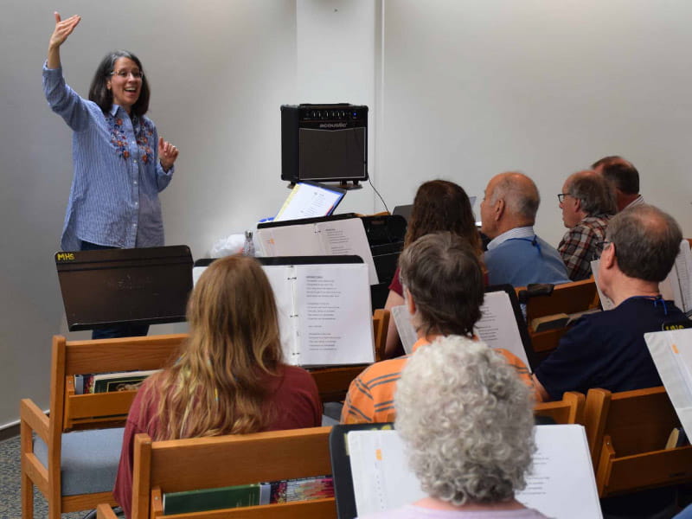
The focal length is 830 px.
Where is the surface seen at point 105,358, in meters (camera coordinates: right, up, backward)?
(-0.62, -0.26, -2.15)

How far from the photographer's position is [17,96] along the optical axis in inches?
149

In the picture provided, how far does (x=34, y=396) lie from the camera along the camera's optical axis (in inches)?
157

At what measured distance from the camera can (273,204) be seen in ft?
19.7

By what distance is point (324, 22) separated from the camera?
5941mm

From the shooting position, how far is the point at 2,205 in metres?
3.75

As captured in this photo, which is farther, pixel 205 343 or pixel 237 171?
pixel 237 171

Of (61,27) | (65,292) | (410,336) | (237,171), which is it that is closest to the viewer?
(410,336)

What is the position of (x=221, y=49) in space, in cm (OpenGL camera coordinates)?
(-79, 134, -531)

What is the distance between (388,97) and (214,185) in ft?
5.53

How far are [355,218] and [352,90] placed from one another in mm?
2929

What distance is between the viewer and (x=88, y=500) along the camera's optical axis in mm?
2377

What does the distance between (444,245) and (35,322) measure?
8.51 ft

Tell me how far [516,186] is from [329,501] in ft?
6.34

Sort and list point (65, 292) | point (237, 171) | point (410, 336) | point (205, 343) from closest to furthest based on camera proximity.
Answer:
point (205, 343) < point (410, 336) < point (65, 292) < point (237, 171)

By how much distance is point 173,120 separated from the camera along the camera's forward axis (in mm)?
4844

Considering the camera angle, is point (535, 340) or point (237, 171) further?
point (237, 171)

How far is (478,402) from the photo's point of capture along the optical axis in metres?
1.12

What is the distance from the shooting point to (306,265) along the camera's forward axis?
249cm

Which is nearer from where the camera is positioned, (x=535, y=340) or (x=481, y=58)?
(x=535, y=340)

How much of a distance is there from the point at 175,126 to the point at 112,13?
773mm

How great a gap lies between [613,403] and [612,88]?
477 centimetres

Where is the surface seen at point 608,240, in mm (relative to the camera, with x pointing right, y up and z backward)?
(759, 56, -2398)
